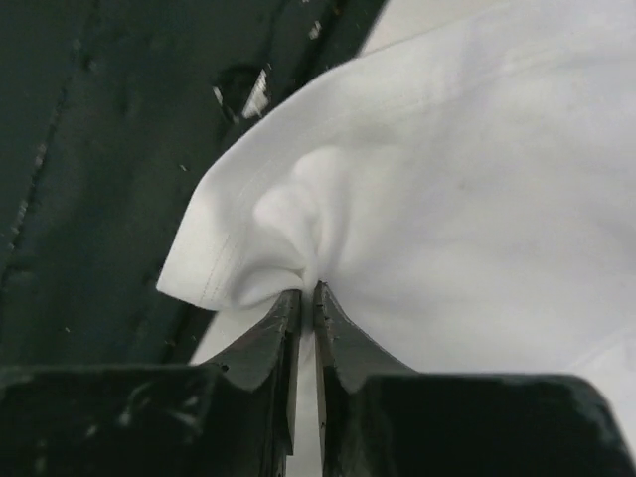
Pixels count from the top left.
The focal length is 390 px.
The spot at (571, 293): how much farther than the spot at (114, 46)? ~43 mm
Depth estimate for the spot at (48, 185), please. ~130 mm
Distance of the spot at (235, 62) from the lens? ~123 mm
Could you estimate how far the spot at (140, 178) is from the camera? ~132 mm
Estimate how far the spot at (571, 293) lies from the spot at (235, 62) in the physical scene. ~159 mm
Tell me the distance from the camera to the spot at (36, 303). ~143 mm
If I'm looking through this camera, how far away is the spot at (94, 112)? ~124 mm
